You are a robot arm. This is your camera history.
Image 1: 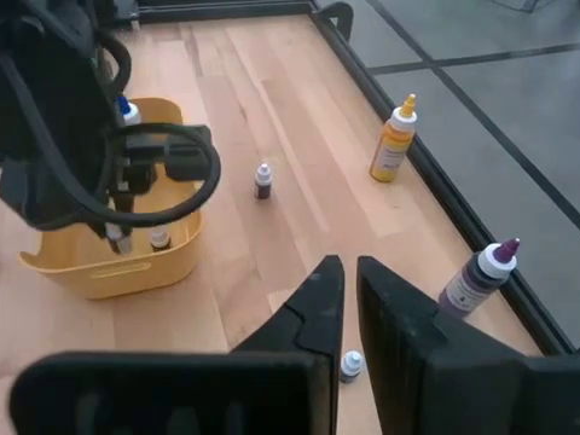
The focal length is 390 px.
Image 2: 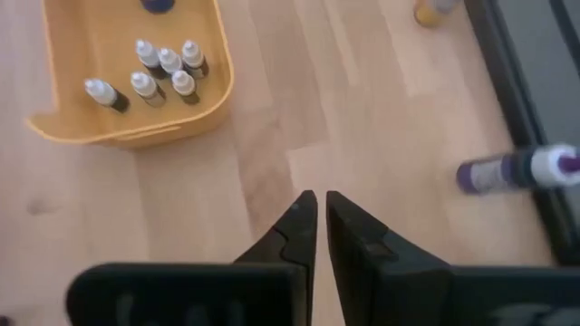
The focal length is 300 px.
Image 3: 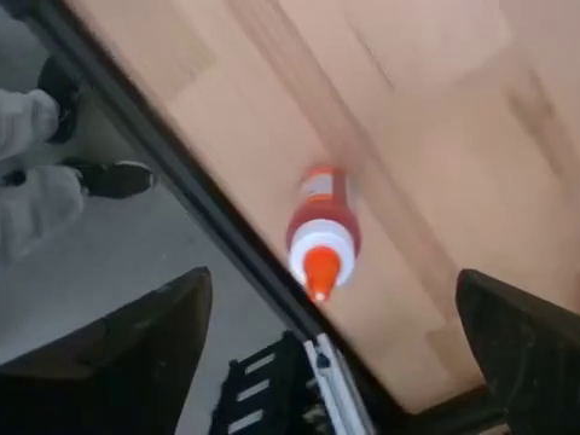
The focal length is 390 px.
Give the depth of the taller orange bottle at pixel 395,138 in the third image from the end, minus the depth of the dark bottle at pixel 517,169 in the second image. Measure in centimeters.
21.7
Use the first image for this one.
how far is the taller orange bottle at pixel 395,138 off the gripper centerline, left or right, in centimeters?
9.2 to the right
